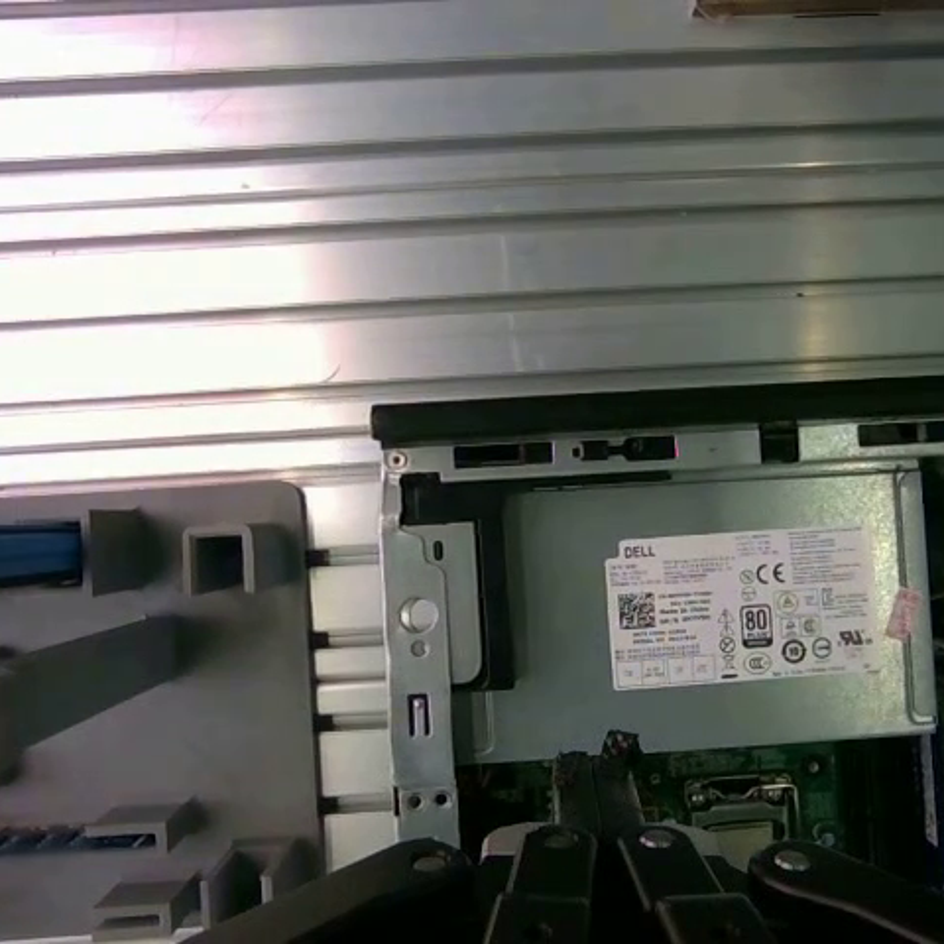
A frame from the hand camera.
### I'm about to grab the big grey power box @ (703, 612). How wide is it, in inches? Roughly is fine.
3 in.

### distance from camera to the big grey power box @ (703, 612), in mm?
221 mm.

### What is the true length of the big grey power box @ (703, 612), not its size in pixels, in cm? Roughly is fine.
11 cm.

